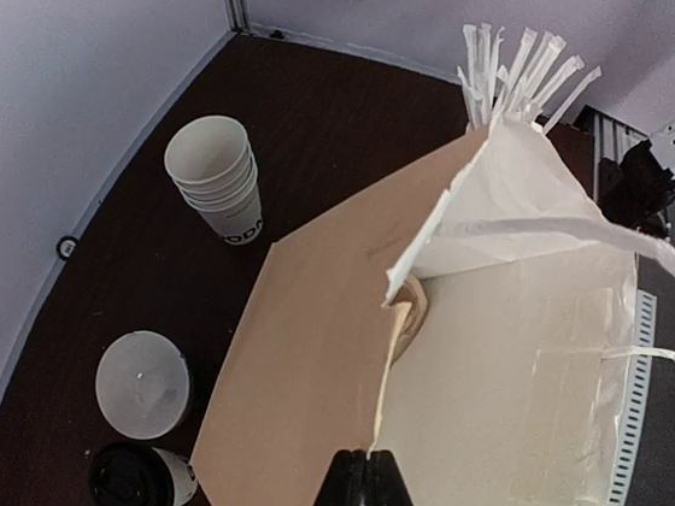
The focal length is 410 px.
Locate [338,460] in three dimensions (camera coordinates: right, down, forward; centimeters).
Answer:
(0.0, 4.7, 8.4)

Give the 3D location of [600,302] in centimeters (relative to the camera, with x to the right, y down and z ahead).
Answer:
(13.8, 2.6, 18.1)

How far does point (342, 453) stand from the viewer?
0.088 meters

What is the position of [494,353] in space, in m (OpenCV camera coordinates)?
(0.094, 0.061, 0.227)

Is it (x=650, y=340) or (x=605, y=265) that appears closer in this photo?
(x=605, y=265)

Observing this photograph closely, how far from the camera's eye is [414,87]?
2.077 feet

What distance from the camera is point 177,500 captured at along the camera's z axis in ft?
1.025

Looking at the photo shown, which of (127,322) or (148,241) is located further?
(148,241)

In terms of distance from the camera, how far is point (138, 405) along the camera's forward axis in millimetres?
409

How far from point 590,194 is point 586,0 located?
30.8cm

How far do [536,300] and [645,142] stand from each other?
14.54 inches

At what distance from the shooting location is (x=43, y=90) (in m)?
0.411

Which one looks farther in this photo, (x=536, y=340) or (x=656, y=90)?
(x=656, y=90)

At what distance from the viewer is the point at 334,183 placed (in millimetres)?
552

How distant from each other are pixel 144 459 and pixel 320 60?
25.68 inches

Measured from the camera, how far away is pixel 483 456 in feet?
0.642

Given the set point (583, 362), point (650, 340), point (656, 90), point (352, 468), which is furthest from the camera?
point (656, 90)

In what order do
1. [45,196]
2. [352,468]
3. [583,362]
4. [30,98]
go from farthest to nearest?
[45,196]
[30,98]
[583,362]
[352,468]

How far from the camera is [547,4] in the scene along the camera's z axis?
0.490 m

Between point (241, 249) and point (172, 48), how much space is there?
40.3 cm

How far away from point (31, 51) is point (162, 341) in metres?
0.397

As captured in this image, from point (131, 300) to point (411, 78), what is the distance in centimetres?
55.6

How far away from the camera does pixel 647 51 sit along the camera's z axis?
1.519 ft
